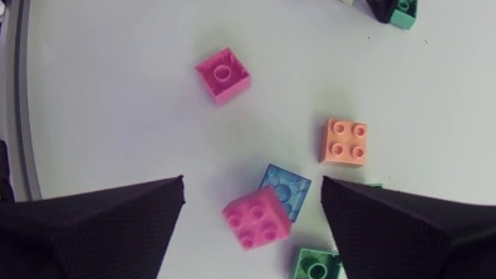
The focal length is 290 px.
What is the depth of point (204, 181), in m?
0.207
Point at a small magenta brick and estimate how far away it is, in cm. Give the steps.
Pixel: (224, 74)
Endpoints: (205, 87), (241, 64)
Apparent size = sqrt((241 - 205)**2 + (87 - 64)**2) = 43 px
Real size ~ 3.3 cm
Distance = focal length * real size / apparent size = 290 * 3.3 / 43 = 22.3 cm
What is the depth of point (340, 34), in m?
0.253
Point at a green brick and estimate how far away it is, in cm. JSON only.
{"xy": [315, 268], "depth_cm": 17.2}
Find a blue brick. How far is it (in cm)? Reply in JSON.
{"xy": [290, 185], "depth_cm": 18.7}
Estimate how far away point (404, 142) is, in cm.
21.8
